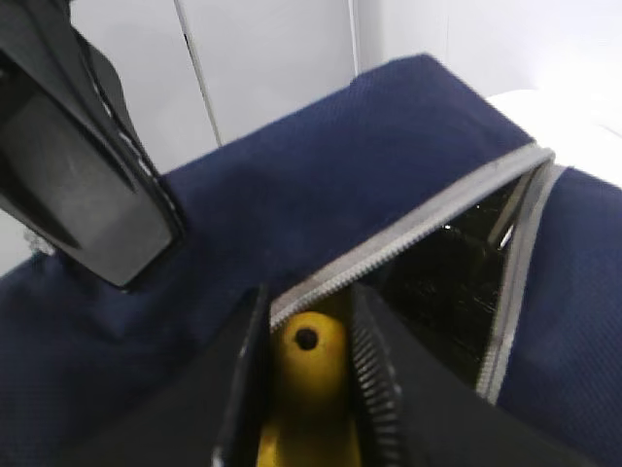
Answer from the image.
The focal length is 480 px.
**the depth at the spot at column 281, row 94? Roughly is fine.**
About 1.04 meters.

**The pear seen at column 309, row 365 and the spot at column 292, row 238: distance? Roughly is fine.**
About 0.04 meters.

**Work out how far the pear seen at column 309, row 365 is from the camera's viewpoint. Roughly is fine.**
About 0.10 meters.

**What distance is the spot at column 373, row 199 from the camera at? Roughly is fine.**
About 0.14 meters.

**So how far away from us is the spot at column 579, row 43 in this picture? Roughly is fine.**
About 0.53 meters.

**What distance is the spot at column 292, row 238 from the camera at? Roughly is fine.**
About 0.14 meters.

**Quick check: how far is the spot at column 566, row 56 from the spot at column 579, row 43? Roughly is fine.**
About 0.03 meters.

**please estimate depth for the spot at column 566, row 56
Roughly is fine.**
About 0.56 meters.

